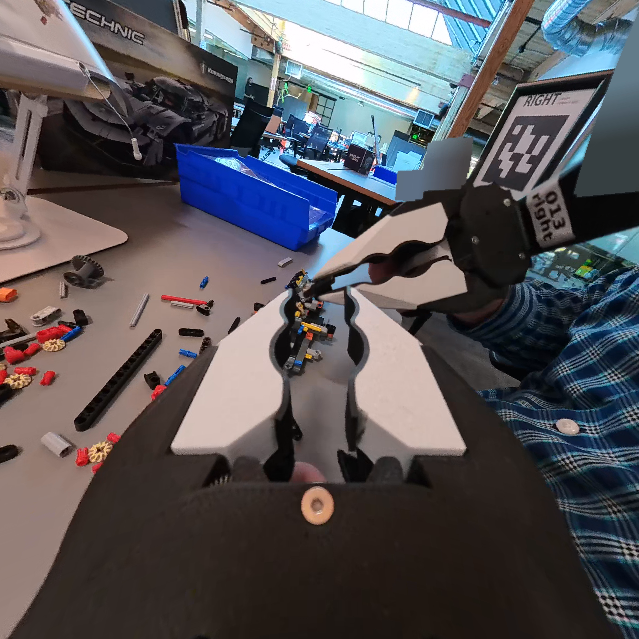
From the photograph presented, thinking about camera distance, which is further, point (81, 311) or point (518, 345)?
point (518, 345)

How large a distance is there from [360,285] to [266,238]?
428 mm

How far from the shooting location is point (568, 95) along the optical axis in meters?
0.56

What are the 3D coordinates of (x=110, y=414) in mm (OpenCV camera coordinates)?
(-149, 68, 191)

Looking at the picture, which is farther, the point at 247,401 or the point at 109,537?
the point at 247,401

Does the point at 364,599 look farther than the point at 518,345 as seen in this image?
No

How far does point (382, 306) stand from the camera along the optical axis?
0.17 metres

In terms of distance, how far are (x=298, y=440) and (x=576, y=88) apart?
2.799 feet

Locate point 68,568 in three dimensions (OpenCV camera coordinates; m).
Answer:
(-0.042, 0.042, 0.045)

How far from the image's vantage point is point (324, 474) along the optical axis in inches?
8.12

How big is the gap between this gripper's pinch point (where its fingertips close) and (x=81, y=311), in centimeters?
23.6

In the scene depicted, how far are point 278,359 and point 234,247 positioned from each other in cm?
41.8

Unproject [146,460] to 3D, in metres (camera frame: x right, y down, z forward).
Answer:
(-0.039, 0.032, 0.060)

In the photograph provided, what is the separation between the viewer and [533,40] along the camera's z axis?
4.34 meters

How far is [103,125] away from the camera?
0.50 m

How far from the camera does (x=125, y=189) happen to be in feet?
1.69

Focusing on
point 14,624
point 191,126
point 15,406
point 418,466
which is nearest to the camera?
point 418,466

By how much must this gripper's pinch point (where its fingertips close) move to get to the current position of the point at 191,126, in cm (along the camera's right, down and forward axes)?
(-29.1, -42.4, 45.9)

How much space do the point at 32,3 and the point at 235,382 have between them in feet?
1.51

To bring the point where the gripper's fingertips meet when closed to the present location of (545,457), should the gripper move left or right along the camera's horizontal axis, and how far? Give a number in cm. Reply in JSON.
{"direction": "right", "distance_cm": 16.0}

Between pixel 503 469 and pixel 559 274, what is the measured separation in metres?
5.28

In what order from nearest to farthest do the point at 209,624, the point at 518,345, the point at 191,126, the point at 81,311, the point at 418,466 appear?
the point at 209,624
the point at 418,466
the point at 81,311
the point at 518,345
the point at 191,126

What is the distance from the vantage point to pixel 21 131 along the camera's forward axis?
0.971ft

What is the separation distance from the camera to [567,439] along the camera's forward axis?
0.20 metres

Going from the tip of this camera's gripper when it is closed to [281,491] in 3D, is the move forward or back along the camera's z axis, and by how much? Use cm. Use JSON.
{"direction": "back", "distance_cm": 10.1}

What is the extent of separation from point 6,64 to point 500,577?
42.3 cm

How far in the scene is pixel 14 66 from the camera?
0.747ft
